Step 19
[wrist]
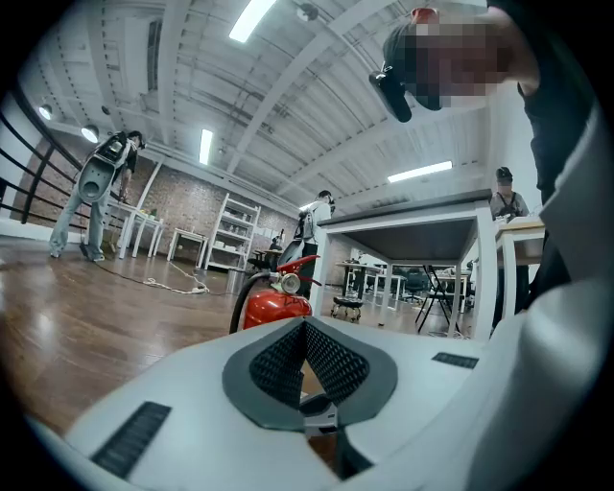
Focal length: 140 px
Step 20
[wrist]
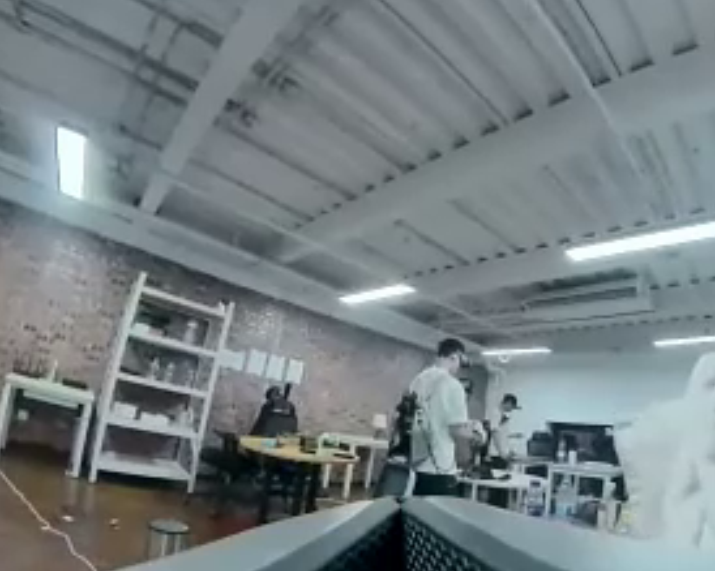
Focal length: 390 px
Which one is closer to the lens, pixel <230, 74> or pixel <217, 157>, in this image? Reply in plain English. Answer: Pixel <230, 74> is nearer the lens.
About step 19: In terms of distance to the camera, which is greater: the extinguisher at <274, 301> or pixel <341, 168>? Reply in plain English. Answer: Pixel <341, 168> is the more distant one.
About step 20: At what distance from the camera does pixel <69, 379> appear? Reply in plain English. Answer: Its depth is about 11.6 feet.
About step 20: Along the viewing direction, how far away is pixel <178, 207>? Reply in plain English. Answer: About 14.7 feet.
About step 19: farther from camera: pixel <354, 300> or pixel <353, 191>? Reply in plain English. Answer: Pixel <353, 191> is more distant.
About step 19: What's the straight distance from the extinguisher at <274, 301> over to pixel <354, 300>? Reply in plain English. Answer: Roughly 5.0 feet.
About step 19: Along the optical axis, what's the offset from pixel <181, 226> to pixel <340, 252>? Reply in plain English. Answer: Around 11.2 feet, I think.
